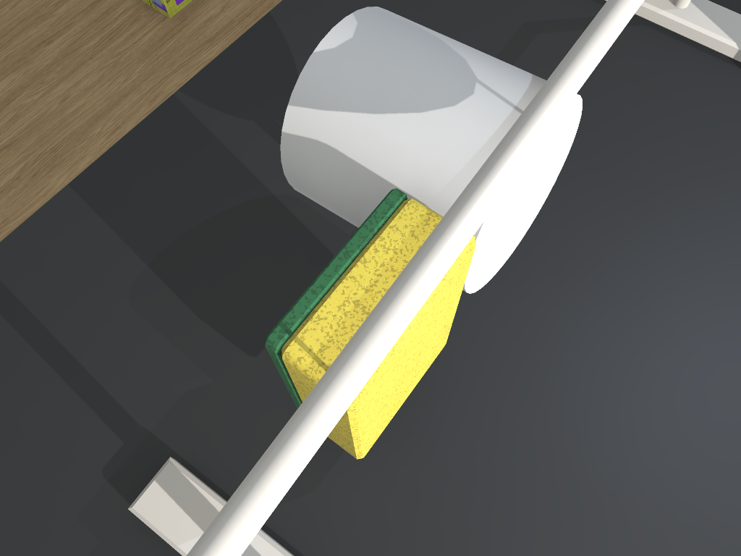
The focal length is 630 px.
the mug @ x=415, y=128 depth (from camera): 0.225 m.
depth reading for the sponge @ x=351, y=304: 0.201 m.
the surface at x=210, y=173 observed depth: 0.394 m.
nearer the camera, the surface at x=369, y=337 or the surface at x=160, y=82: The surface at x=369, y=337.
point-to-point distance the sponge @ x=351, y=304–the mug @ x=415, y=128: 0.070 m.
